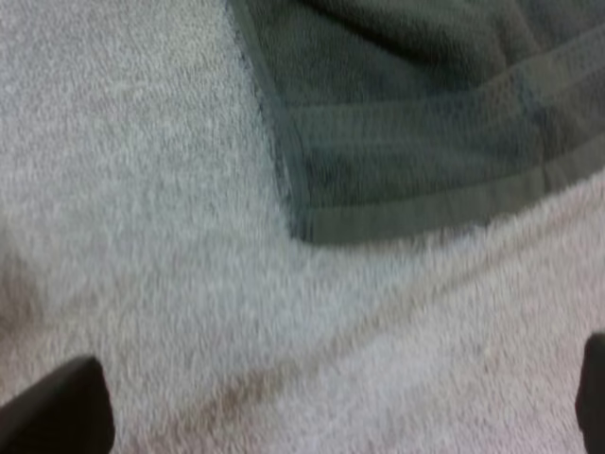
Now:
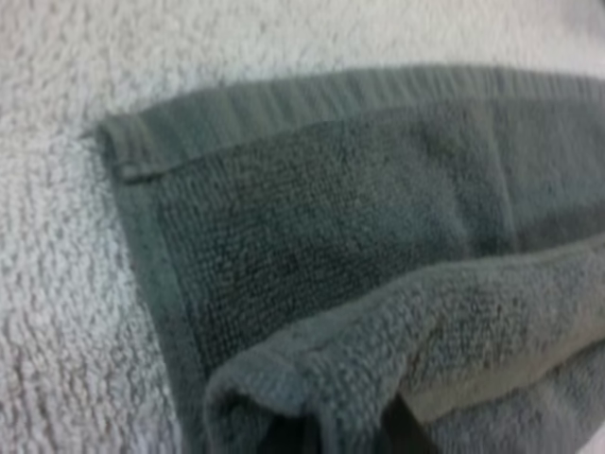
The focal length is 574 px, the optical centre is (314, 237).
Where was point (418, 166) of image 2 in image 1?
out of view
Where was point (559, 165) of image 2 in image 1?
out of view
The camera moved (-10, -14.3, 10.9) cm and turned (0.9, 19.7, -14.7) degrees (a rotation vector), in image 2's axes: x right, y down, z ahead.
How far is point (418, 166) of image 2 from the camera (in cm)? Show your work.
Match in image 1: out of view, so can't triangulate
Depth by eye ≈ 13.6 cm
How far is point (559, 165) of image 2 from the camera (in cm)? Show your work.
Match in image 1: out of view, so can't triangulate
Depth by eye ≈ 18.4 cm
